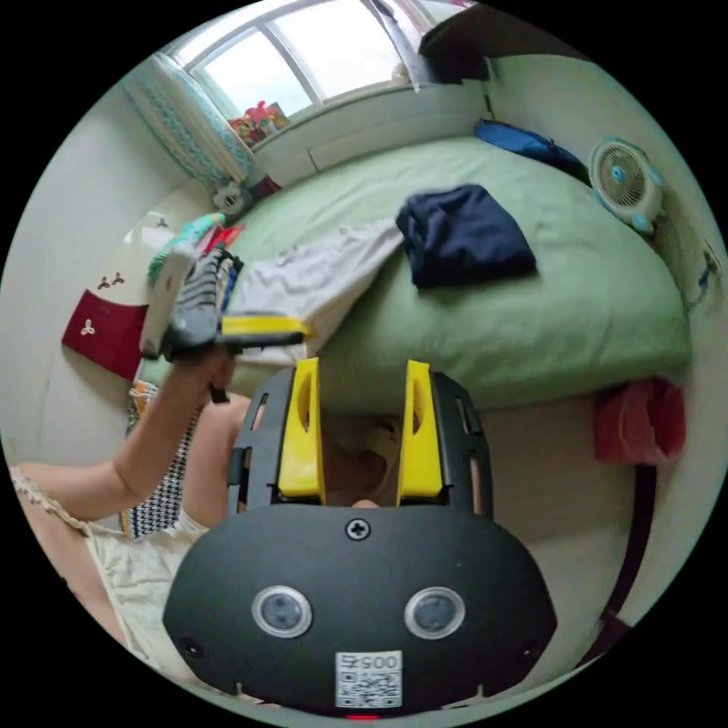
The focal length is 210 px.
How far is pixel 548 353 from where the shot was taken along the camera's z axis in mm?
248

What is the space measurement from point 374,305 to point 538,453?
71.1cm

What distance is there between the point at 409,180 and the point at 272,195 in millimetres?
1346

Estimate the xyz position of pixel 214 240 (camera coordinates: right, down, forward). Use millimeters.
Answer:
(-941, -784, 964)

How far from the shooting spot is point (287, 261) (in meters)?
0.572

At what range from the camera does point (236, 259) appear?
66.9cm

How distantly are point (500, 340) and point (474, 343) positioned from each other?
4.2cm

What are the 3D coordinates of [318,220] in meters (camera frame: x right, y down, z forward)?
(-0.171, -0.519, 0.629)

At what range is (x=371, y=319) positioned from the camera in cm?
35.3

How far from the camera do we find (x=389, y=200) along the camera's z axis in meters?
0.523

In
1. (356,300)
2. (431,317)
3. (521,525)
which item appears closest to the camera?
(431,317)

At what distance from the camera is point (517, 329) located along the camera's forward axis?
269mm

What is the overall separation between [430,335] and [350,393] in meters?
0.170

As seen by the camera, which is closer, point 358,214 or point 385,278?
point 385,278

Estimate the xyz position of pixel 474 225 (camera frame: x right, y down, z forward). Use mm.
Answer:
(209, -277, 326)

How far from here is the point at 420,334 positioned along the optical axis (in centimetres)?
31.7

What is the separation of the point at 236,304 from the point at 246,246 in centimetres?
48.9

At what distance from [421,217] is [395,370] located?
29.3 centimetres

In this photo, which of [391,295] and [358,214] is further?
[358,214]

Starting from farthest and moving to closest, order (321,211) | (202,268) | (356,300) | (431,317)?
(321,211), (202,268), (356,300), (431,317)

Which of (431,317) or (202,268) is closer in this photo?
(431,317)

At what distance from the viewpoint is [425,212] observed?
0.337 meters

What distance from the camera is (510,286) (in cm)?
29.2
